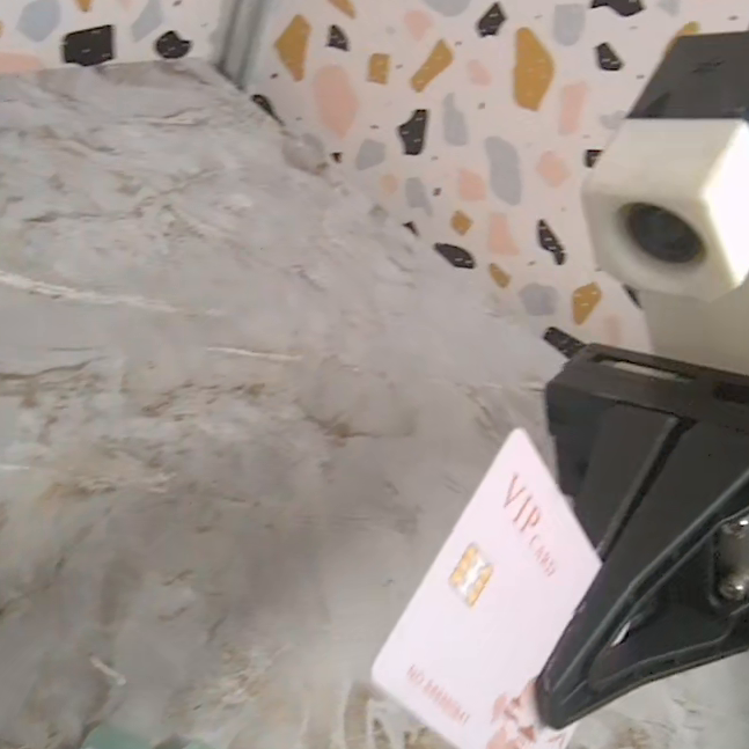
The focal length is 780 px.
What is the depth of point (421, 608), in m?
0.14
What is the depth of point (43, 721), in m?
0.32
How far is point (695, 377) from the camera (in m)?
0.22
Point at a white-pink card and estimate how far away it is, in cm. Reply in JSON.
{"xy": [489, 604], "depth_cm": 15.9}
